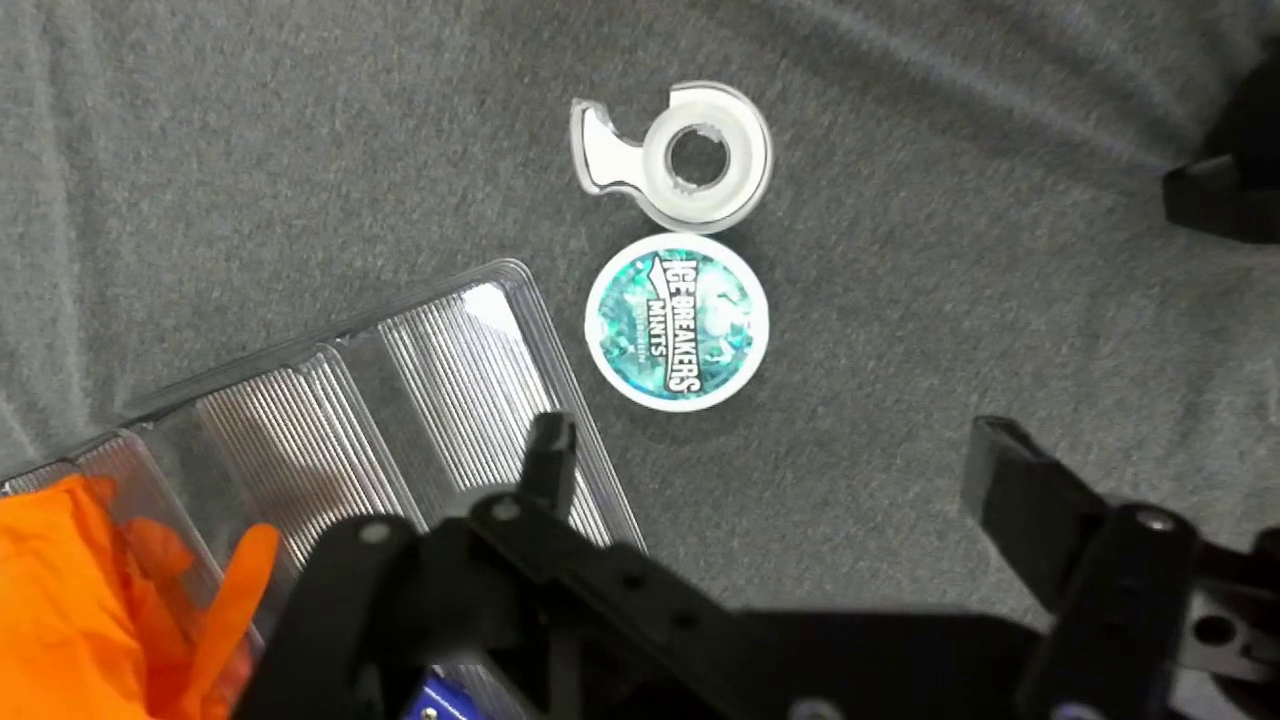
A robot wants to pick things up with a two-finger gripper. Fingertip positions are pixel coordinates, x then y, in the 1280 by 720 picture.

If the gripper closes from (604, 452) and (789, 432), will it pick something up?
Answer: No

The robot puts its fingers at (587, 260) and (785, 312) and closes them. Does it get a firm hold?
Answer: Yes

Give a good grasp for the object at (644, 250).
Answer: [[578, 292], [777, 344]]

